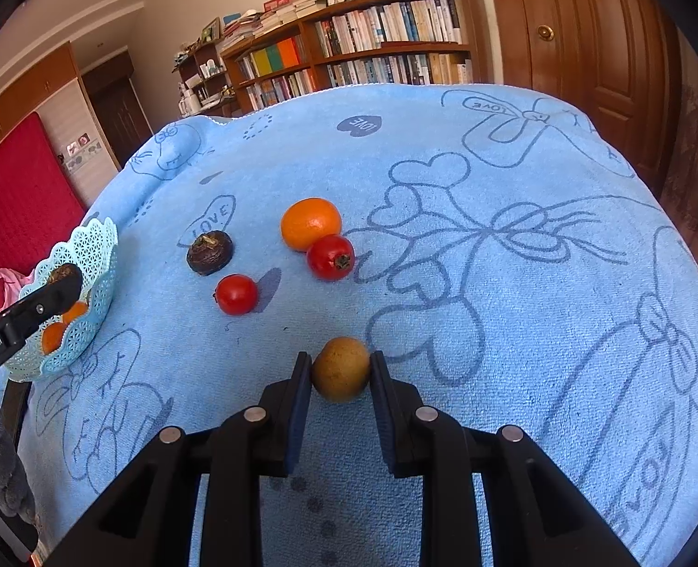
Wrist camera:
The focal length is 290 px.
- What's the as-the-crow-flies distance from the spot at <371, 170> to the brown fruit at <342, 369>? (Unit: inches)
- Approximately 8.0 in.
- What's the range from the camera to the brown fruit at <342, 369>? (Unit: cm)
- Roughly 10.7 cm from the viewpoint.
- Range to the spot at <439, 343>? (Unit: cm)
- Looks like 13.5 cm.
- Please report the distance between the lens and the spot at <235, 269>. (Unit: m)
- 0.205 m, roughly.
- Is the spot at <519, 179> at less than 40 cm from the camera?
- yes
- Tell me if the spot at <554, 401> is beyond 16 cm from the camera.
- no
